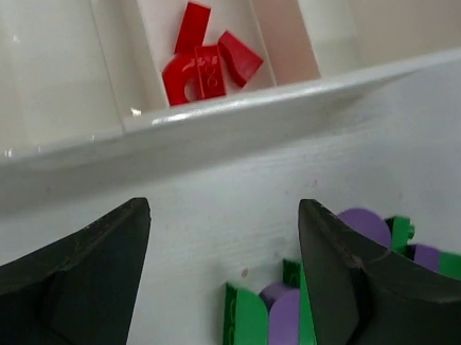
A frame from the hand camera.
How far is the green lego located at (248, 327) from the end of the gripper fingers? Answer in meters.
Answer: 0.114 m, roughly.
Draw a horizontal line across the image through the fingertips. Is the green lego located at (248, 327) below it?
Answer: Yes.
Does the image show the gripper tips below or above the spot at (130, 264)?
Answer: The gripper tips appear above the spot at (130, 264) in the image.
